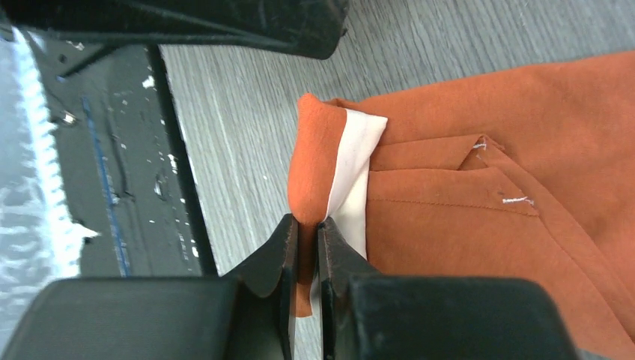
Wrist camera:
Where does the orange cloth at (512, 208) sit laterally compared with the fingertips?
Close to 81 mm to the right.
